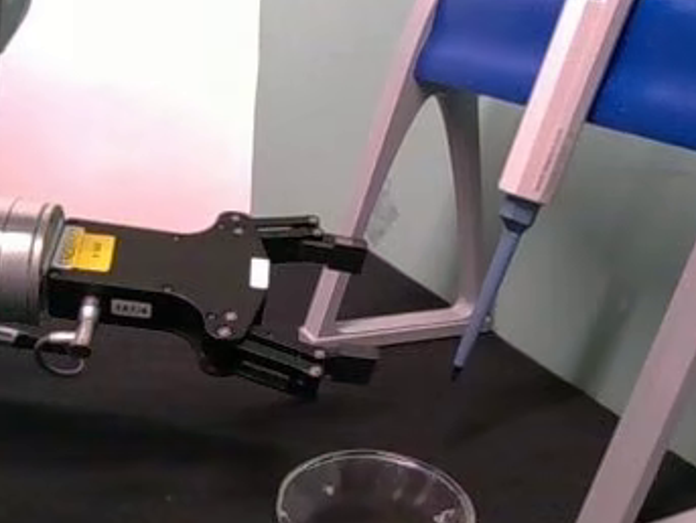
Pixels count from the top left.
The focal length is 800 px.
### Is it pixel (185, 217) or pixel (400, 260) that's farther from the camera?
Pixel (185, 217) is further.

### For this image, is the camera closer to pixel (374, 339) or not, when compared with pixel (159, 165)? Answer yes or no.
yes

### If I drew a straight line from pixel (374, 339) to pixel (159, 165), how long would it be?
It comes to 58.9 centimetres.

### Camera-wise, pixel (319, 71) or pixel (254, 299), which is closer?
Going with pixel (254, 299).

